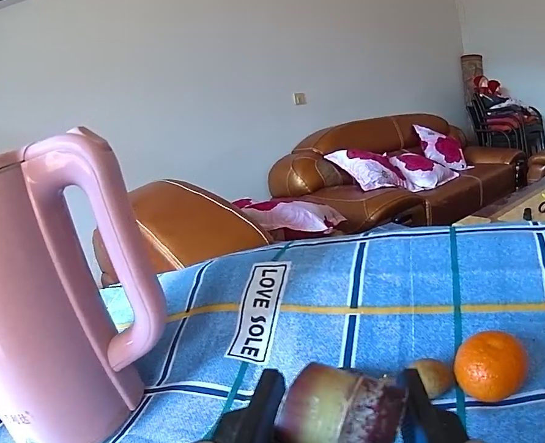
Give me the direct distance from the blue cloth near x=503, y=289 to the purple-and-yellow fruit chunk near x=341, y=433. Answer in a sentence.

The distance of the blue cloth near x=503, y=289 from the purple-and-yellow fruit chunk near x=341, y=433 is about 0.8 ft.

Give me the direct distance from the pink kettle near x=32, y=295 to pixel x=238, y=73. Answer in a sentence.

The distance of the pink kettle near x=32, y=295 from pixel x=238, y=73 is about 8.0 ft.

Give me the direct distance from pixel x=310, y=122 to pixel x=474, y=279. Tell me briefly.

The distance of pixel x=310, y=122 from pixel x=474, y=279 is about 8.6 ft.

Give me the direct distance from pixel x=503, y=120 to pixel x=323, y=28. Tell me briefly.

The distance of pixel x=503, y=120 from pixel x=323, y=28 is about 6.5 ft.

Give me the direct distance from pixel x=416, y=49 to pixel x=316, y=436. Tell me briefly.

The distance of pixel x=416, y=49 from pixel x=316, y=436 is about 13.1 ft.

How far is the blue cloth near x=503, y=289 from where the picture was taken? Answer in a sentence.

The z-distance from the camera to the blue cloth near x=503, y=289 is 0.8 ft.

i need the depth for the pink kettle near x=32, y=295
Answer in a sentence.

The pink kettle near x=32, y=295 appears at a camera distance of 0.7 ft.

